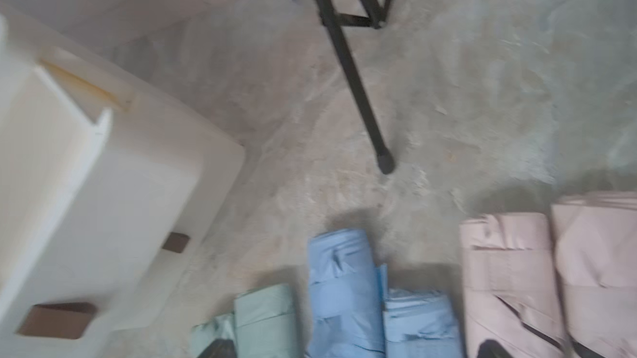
- By how much, and which way, is the pink fabric seen at (621, 257) off to the side of the gripper? Roughly is fine. Reply in plain English.
- Maybe 19 cm to the right.
- how far in front of the tool tip is the pink fabric seen at (621, 257), along the approach
Roughly is fine. Reply in plain English.
- Around 12 cm to go.
